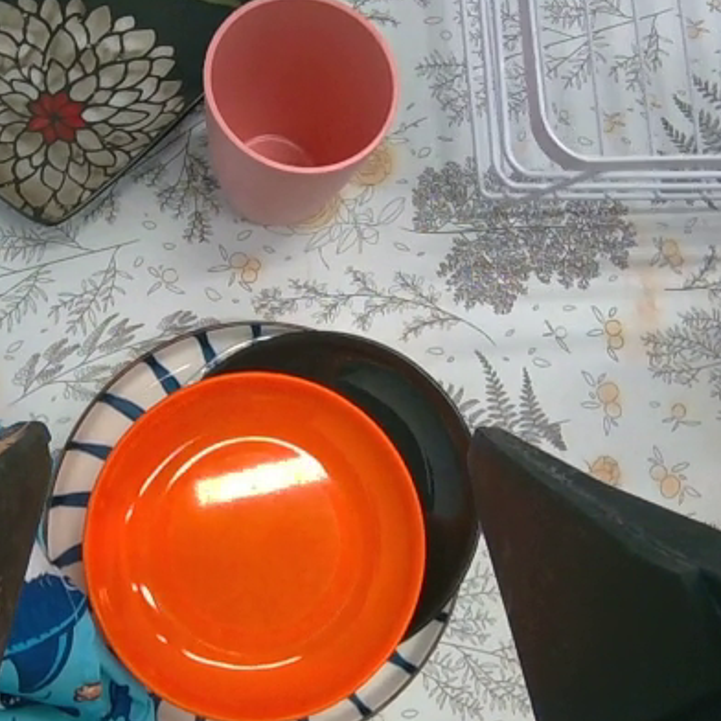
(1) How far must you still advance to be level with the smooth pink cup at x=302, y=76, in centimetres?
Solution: 22.9 centimetres
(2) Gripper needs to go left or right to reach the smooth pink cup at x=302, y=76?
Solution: Right
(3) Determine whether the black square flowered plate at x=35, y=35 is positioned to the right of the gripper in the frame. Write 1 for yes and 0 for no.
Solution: 0
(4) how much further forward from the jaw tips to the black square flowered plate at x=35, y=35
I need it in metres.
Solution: 0.287 metres
